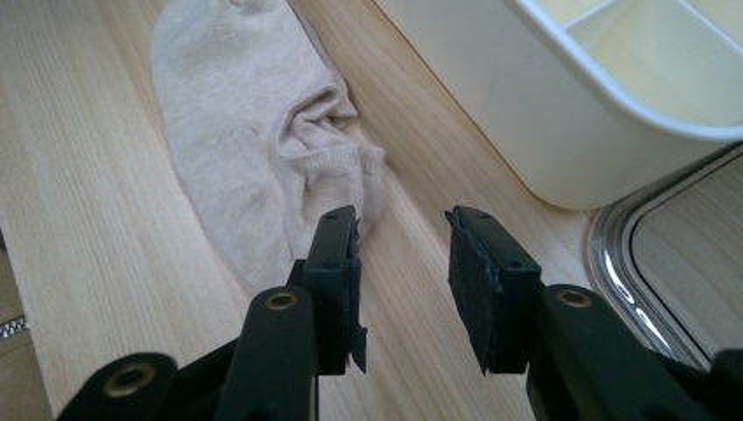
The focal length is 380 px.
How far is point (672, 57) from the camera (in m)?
0.141
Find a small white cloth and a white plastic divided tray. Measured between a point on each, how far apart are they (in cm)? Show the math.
Small white cloth: pixel (256, 107), depth: about 18.7 cm
White plastic divided tray: pixel (594, 83), depth: about 9.1 cm
Gap in the image plane: about 11.2 cm
Depth gap = 18.7 - 9.1 = 9.6 cm
Straight-line distance = sqrt(gap in the image plane^2 + depth gap^2) = sqrt(11.2^2 + 9.6^2) = 14.8 cm
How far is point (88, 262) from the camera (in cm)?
17.0
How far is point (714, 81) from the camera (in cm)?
13.3
